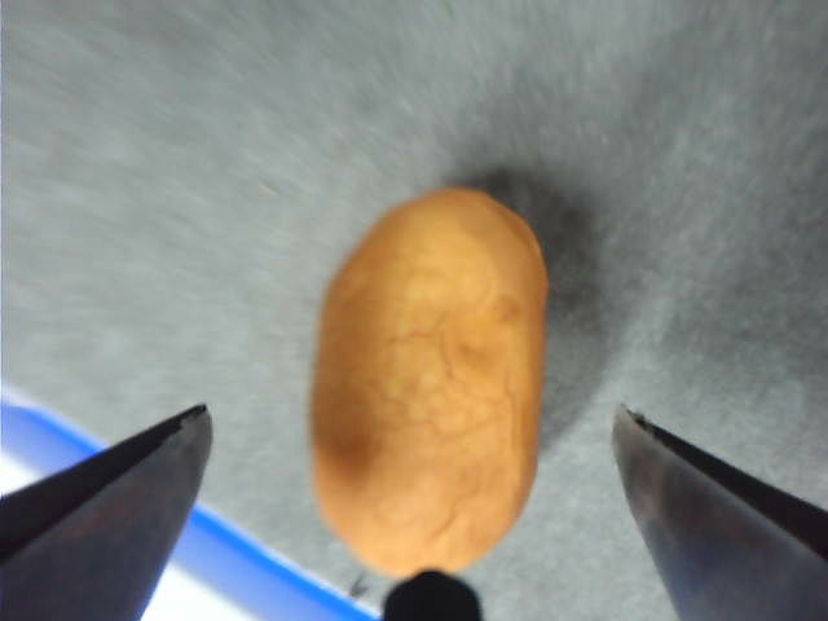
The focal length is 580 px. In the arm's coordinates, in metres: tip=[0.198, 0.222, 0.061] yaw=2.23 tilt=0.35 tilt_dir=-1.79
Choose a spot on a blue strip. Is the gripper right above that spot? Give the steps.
Blue strip: at (258, 556)
Where the gripper would land: (428, 448)
Error right in the picture ≈ -0.071 m
Error up in the picture ≈ -0.065 m
Picture right, in the arm's axes = (cos(yaw), sin(yaw)) = (cos(2.23), sin(2.23)) = (-0.612, 0.790)
Picture up, in the arm's axes = (-sin(yaw), cos(yaw)) = (-0.790, -0.612)
Move = error right * picture right + error up * picture up = -0.071 * (-0.612, 0.790) + (-0.065) * (-0.790, -0.612) = (0.095, -0.016) m
Target = tip + move = (0.198, 0.222) + (0.095, -0.016) = (0.293, 0.206) m
Length of the move = sqrt(0.095^2 + (-0.016)^2) = 0.096 m
Lined up (within 0.02 m)? 0.096 >= 0.02, so no
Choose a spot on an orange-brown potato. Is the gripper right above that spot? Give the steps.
Orange-brown potato: at (432, 390)
Where the gripper would land: (428, 448)
Error right in the picture ≈ 0.001 m
Error up in the picture ≈ 0.013 m
Picture right, in the arm's axes = (cos(yaw), sin(yaw)) = (cos(2.23), sin(2.23)) = (-0.612, 0.790)
Picture up, in the arm's axes = (-sin(yaw), cos(yaw)) = (-0.790, -0.612)
Move = error right * picture right + error up * picture up = 0.001 * (-0.612, 0.790) + 0.013 * (-0.790, -0.612) = (-0.011, -0.007) m
Target = tip + move = (0.198, 0.222) + (-0.011, -0.007) = (0.187, 0.215) m
Length of the move = sqrt((-0.011)^2 + (-0.007)^2) = 0.013 m
Lined up (within 0.02 m)? 0.013 < 0.02, so yes
